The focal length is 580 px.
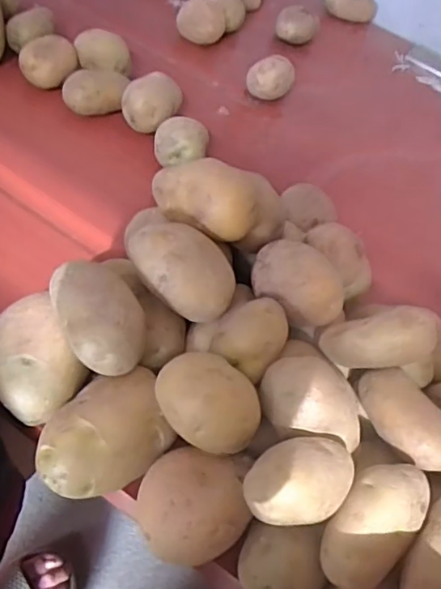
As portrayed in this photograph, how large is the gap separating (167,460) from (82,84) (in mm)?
379

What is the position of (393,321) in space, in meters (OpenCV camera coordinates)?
(0.107, 0.017, 0.359)

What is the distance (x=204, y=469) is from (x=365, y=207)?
1.200ft

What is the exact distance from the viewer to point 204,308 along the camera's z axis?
367 millimetres

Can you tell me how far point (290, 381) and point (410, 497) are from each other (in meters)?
0.086

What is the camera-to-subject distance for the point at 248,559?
0.307 m

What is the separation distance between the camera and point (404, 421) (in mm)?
338

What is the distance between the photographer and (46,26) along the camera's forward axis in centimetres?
60.7

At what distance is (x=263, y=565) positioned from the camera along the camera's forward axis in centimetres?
30.2

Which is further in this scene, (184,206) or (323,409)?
(184,206)

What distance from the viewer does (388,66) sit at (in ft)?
2.529

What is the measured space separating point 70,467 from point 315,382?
0.142 metres

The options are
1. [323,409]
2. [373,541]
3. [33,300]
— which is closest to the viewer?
[373,541]

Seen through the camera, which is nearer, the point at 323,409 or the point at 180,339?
the point at 323,409

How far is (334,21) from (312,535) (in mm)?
712

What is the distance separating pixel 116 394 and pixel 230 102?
0.416 m

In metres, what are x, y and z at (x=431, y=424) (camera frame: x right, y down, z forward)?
(0.123, 0.076, 0.335)

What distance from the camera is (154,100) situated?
53.9cm

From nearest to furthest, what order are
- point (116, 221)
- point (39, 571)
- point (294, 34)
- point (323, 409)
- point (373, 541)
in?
point (373, 541) < point (323, 409) < point (116, 221) < point (39, 571) < point (294, 34)

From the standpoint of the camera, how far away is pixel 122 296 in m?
0.343

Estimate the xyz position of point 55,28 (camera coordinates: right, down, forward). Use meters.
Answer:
(-0.174, -0.280, 0.617)

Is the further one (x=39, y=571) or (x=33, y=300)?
(x=39, y=571)

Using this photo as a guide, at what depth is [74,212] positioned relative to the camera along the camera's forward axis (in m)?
0.485
